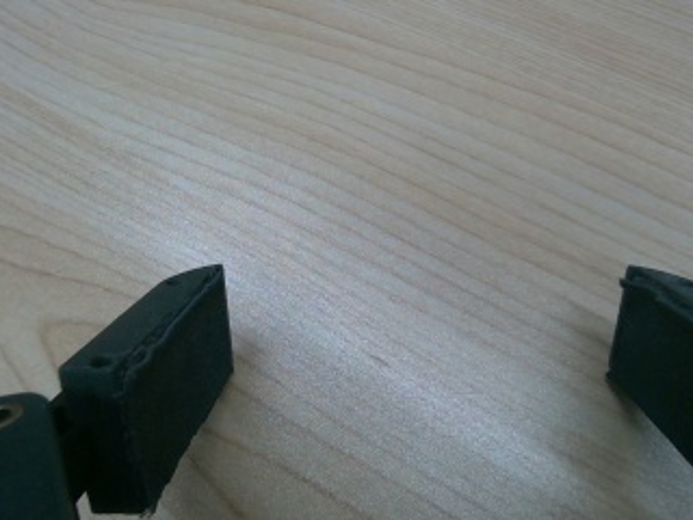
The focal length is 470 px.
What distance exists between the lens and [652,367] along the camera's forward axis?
73mm

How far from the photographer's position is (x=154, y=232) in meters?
0.119

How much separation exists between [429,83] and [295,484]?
113mm

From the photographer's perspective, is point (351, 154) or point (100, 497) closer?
point (100, 497)

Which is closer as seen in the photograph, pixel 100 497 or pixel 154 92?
pixel 100 497

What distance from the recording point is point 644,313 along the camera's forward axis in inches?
2.90

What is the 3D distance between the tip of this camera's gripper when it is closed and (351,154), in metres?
0.041

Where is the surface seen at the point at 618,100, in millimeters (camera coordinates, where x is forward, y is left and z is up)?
(132, -80, 47)

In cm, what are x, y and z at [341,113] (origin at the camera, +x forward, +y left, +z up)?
(13.5, 0.1, 4.2)

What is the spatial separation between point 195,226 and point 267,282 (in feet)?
0.081

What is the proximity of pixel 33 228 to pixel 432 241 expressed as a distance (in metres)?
0.099

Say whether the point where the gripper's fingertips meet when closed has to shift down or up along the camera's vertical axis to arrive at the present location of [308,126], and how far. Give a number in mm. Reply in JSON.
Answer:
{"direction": "up", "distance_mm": 44}

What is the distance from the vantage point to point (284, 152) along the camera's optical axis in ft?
0.424

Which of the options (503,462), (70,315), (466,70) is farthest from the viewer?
(466,70)

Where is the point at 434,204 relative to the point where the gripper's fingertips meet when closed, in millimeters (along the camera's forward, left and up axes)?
(7, -5, 20)

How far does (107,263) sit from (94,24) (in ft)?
0.307

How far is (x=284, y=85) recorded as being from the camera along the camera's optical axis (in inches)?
5.57

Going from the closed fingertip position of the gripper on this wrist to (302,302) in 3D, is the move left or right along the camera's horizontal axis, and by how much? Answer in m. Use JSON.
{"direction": "left", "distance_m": 0.027}

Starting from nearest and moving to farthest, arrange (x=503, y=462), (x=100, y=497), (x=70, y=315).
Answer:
(x=100, y=497), (x=503, y=462), (x=70, y=315)

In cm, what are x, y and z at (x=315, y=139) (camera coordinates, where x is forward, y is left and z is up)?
(13.1, 0.8, 3.3)

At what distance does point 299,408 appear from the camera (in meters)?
0.097

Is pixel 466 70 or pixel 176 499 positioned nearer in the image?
pixel 176 499

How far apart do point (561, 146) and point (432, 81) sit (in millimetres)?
43

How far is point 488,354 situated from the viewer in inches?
3.92

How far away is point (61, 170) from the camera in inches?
5.13

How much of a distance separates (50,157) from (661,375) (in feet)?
0.496

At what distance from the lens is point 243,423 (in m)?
0.097
